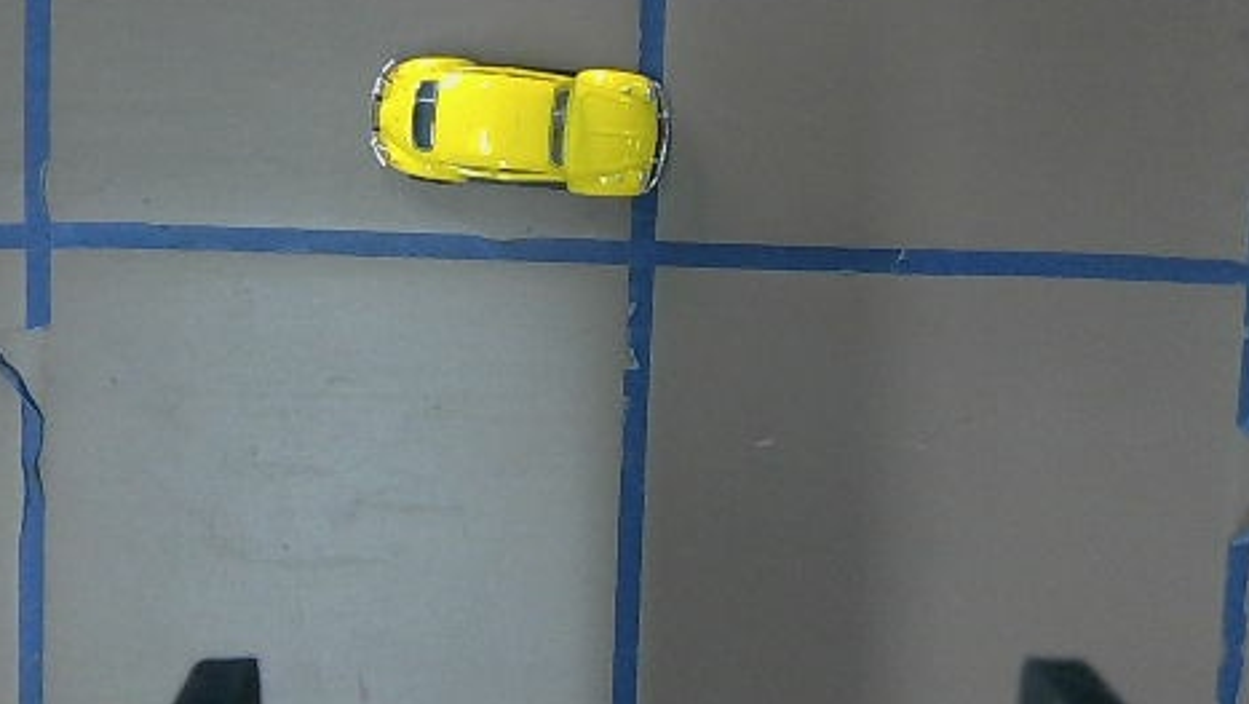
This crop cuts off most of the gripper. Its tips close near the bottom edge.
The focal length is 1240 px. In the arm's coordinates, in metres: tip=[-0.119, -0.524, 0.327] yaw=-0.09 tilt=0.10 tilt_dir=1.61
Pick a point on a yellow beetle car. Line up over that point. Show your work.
Yellow beetle car: pixel (453, 119)
Where the gripper would land: (584, 375)
Error right in the picture ≈ -0.046 m
Error up in the picture ≈ 0.099 m
Picture right, in the arm's axes = (cos(yaw), sin(yaw)) = (cos(-0.09), sin(-0.09)) = (0.996, -0.090)
Picture up, in the arm's axes = (-sin(yaw), cos(yaw)) = (0.090, 0.996)
Move = error right × picture right + error up × picture up = -0.046 × (0.996, -0.090) + 0.099 × (0.090, 0.996) = (-0.037, 0.103) m
Goal = tip + move = (-0.119, -0.524) + (-0.037, 0.103) = (-0.156, -0.421) m
Length of the move = √((-0.037)² + 0.103²) = 0.109 m
Lined up to begin with (within 0.02 m)? 0.109 ≥ 0.02, so no
